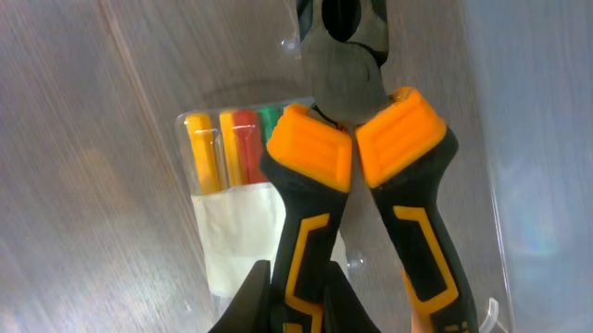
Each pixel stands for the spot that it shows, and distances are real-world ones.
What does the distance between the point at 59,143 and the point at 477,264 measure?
0.244m

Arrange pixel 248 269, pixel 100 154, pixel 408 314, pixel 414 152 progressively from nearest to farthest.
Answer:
pixel 414 152
pixel 248 269
pixel 100 154
pixel 408 314

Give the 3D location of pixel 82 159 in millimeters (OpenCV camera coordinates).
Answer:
(-114, -3, 161)

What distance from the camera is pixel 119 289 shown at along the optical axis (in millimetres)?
178

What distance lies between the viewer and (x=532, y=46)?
0.485 feet

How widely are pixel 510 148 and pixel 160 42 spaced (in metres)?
0.188

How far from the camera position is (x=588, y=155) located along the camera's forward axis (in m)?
0.160

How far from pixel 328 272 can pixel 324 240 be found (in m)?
0.013

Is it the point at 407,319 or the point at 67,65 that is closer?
the point at 67,65

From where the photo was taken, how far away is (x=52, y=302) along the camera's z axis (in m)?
0.180

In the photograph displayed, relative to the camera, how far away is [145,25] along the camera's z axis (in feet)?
0.481

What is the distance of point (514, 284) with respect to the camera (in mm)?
177

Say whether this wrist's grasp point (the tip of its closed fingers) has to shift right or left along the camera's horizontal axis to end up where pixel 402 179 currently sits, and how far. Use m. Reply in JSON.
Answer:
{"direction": "right", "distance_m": 0.025}

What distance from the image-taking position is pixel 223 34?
0.484 ft

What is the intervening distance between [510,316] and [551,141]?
4.26 inches

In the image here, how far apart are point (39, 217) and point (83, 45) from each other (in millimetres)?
100

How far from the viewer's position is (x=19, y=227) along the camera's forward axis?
0.170m

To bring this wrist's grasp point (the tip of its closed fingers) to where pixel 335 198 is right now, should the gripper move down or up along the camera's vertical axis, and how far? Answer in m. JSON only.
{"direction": "up", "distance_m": 0.027}

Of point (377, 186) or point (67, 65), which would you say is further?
point (67, 65)

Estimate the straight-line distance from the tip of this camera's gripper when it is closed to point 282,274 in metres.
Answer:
0.024

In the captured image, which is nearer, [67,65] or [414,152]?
[414,152]

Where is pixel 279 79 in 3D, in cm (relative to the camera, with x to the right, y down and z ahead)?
(-0.7, -4.4, 15.2)

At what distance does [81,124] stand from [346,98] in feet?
0.498

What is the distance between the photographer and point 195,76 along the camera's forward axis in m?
0.152

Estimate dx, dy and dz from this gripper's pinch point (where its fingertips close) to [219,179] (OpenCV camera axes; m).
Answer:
(-0.033, -0.028, 0.041)

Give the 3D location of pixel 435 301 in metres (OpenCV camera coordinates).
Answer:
(0.035, 0.033, 0.073)

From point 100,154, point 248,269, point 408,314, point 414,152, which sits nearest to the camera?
point 414,152
